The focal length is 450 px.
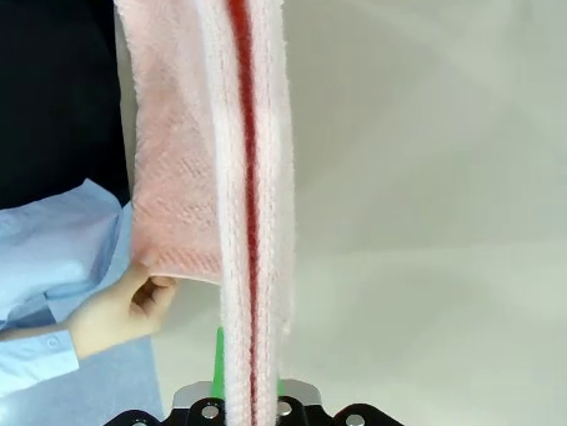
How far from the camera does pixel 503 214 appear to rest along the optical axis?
446mm

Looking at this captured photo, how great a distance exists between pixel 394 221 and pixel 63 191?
35.5cm

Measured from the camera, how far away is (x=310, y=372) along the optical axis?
52.5 centimetres

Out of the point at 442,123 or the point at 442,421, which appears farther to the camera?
the point at 442,421

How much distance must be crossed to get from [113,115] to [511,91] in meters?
0.446

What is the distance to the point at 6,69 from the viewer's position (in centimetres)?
36.1

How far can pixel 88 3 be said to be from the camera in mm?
449

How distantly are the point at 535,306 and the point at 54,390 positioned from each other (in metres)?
1.962

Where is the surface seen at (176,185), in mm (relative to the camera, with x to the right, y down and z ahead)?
(-108, -28, 452)

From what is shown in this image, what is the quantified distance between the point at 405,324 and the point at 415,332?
0.054 feet

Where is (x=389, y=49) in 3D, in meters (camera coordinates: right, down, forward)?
(0.109, -0.167, 0.435)

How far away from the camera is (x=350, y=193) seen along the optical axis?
0.474 metres

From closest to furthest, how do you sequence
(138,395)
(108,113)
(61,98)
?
(61,98) < (108,113) < (138,395)

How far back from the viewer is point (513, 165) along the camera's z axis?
0.434m

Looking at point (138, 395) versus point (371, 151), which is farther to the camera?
point (138, 395)

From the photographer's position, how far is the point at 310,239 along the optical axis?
19.35 inches

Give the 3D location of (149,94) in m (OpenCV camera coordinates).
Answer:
(-0.142, -0.129, 0.461)

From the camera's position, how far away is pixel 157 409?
1.643 m

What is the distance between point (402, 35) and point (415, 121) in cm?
9.0

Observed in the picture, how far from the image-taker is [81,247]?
0.407m

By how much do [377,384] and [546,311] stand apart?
0.720 ft

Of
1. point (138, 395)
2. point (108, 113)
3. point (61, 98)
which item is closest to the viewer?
point (61, 98)

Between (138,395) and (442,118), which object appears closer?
(442,118)
